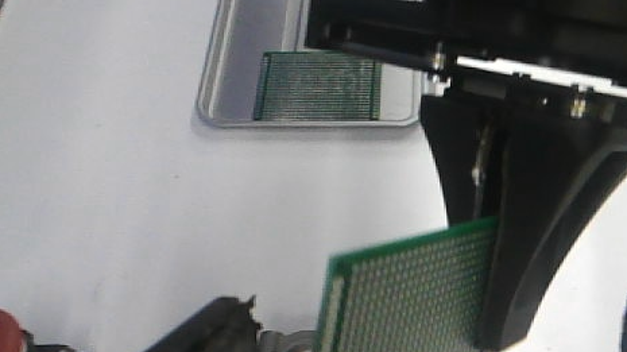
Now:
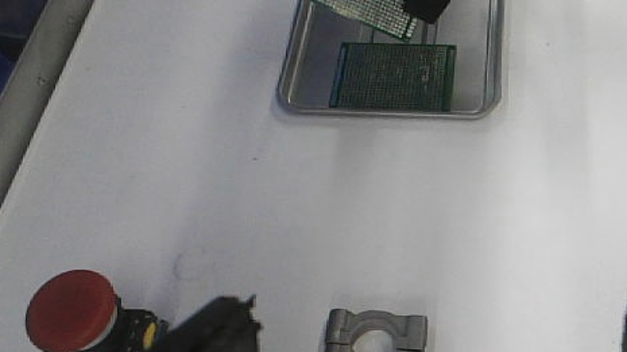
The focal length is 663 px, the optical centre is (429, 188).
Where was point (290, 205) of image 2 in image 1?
[215, 225]
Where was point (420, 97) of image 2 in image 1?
[347, 106]
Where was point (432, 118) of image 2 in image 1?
[360, 127]
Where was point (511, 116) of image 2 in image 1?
hidden
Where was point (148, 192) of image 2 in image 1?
[61, 218]
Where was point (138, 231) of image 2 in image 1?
[51, 260]
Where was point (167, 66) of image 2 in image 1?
[78, 83]
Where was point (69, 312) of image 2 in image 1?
out of view
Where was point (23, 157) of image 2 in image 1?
out of view
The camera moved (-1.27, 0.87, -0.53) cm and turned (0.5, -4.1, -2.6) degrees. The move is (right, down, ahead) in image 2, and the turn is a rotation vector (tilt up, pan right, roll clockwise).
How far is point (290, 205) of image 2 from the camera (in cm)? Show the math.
Match in image 1: (215, 225)
Lens distortion: small
With the camera's turn undone = (215, 225) rotated by (-0.5, 4.1, 2.6) degrees = (265, 222)
Parallax in x = 265 - 290 = -25 px
Pixels from centre = 265 - 429 = -164 px
Depth = (focal length · move right - pixels from centre · move ahead) / parallax = (663 · (-1.27) - (-164) · (-0.53)) / (-25) = (-842.01 - 86.92) / (-25) = -928.93 / (-25) = 37.2 cm
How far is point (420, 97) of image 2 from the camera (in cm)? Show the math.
Match in image 1: (347, 106)
Lens distortion: small
With the camera's turn undone = (347, 106) rotated by (-0.5, 4.1, 2.6) degrees = (399, 110)
Parallax in x = 399 - 420 = -21 px
Pixels from centre = 399 - 429 = -30 px
Depth = (focal length · move right - pixels from centre · move ahead) / parallax = (663 · (-1.27) - (-30) · (-0.53)) / (-21) = (-842.01 - 15.9) / (-21) = -857.91 / (-21) = 40.9 cm
